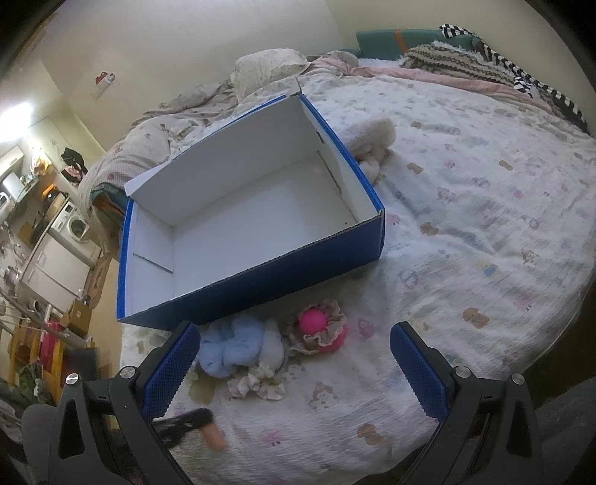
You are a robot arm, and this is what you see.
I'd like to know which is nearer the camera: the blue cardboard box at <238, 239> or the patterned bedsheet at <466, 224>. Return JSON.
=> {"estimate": "patterned bedsheet"}
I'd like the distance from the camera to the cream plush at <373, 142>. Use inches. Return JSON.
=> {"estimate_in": 12.5}
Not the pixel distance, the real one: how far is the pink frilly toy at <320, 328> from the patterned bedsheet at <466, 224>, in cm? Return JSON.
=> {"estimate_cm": 23.0}
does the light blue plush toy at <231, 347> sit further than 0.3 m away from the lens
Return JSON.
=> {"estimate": false}
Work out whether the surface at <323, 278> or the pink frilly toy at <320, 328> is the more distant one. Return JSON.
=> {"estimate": "surface at <323, 278>"}
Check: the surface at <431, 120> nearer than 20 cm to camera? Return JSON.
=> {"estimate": false}
